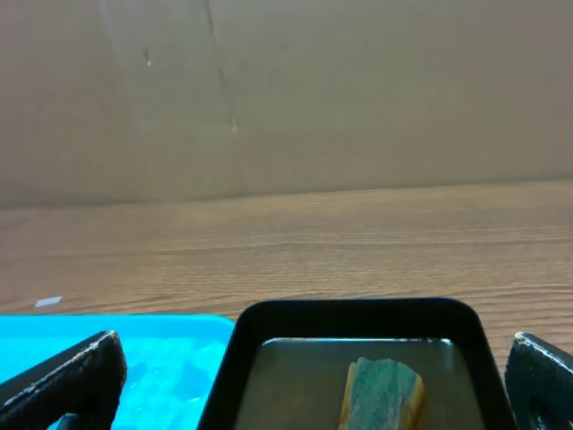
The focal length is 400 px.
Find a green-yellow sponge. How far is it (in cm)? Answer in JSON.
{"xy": [385, 393], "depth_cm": 26.2}
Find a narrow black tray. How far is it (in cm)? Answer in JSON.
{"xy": [353, 313], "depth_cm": 33.6}
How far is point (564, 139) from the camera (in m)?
0.59
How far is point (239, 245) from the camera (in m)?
0.52
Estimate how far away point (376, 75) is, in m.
0.56
